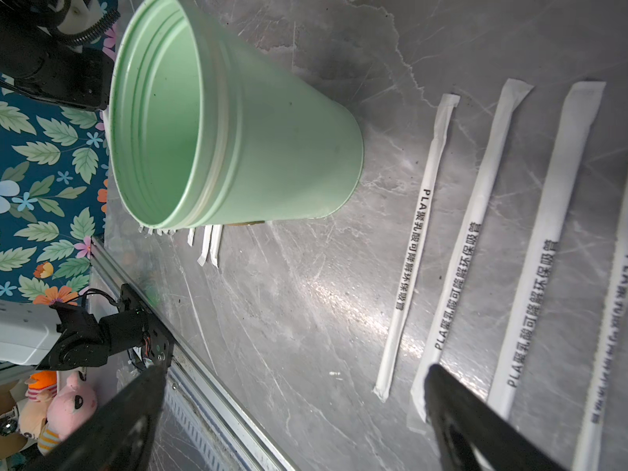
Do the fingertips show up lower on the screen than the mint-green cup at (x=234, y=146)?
Yes.
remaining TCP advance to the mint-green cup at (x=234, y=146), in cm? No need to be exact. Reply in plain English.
The mint-green cup at (x=234, y=146) lies ahead of the gripper tips, along the gripper axis, by 6 cm.
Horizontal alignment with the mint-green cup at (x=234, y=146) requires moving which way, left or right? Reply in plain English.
The mint-green cup at (x=234, y=146) lies to the gripper's left.
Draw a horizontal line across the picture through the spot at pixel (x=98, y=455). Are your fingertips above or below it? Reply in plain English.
The fingertips appear above the spot at pixel (x=98, y=455) in the picture.
